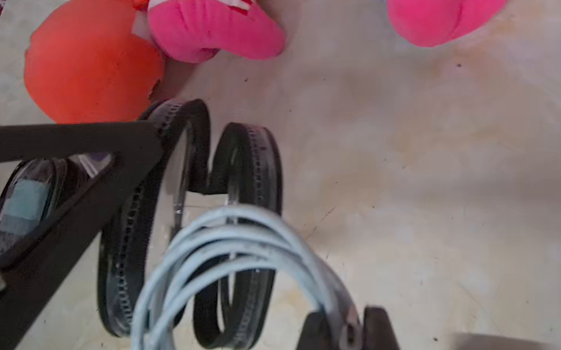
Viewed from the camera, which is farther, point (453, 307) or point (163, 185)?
point (453, 307)

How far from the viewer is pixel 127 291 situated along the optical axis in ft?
0.565

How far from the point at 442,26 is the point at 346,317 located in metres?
0.179

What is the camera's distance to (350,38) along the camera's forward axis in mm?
304

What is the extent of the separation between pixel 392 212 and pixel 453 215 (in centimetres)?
4.0

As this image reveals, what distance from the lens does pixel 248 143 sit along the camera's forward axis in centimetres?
17.9

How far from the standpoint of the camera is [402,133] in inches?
10.38

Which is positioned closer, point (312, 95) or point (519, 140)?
point (519, 140)

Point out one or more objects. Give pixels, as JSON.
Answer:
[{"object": "coiled white cable", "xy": [159, 346]}]

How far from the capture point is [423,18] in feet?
0.658

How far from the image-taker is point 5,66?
1.931 ft

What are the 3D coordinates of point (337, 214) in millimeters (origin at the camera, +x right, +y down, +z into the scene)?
(43, 24, 277)

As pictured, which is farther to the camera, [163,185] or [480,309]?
[480,309]

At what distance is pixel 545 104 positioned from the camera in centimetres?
21.7

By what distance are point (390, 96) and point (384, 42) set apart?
4.4 centimetres

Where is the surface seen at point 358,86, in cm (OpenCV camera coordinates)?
(6.2, -6.5, 29.0)

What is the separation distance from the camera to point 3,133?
0.434 ft

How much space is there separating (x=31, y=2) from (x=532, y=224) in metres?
0.691
